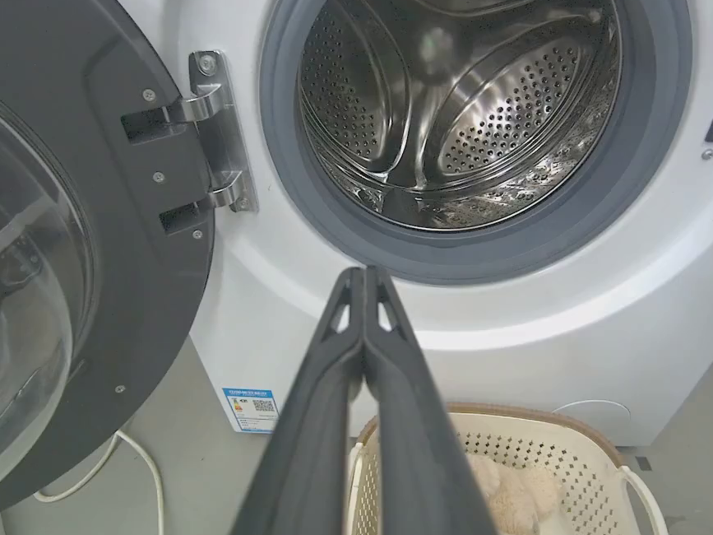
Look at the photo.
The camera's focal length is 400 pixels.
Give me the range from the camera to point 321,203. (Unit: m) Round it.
roughly 0.40 m
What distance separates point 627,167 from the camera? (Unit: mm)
roughly 344 mm
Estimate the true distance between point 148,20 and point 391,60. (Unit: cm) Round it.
roughly 47 cm
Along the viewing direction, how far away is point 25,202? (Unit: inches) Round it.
roughly 10 in
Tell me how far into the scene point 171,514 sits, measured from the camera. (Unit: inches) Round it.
roughly 22 in
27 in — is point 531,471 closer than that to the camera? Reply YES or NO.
YES
